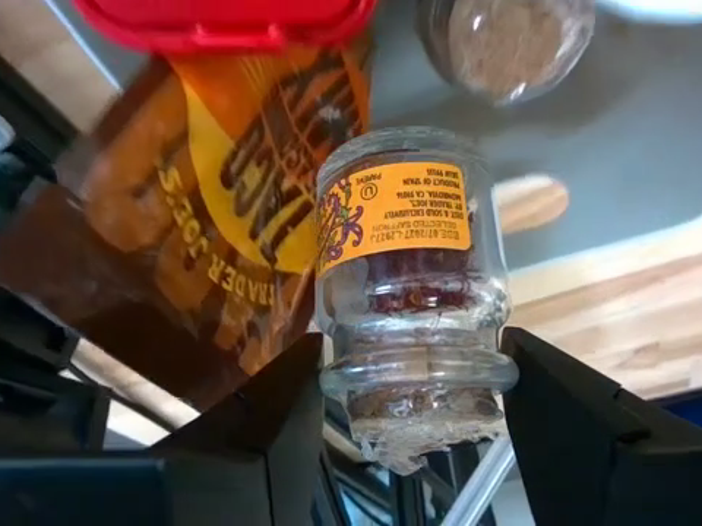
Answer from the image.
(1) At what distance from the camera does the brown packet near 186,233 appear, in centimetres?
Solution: The brown packet near 186,233 lies at roughly 9 cm from the camera.
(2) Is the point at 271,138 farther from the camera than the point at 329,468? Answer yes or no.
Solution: no
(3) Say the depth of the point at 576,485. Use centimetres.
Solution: The depth of the point at 576,485 is 7 cm.
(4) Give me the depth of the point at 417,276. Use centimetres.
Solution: The point at 417,276 has a depth from the camera of 9 cm.
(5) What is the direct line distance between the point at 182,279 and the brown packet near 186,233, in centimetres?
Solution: Measured point to point, the point at 182,279 and the brown packet near 186,233 are 1 cm apart.
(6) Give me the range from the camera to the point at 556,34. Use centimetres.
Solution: The range from the camera to the point at 556,34 is 10 cm.
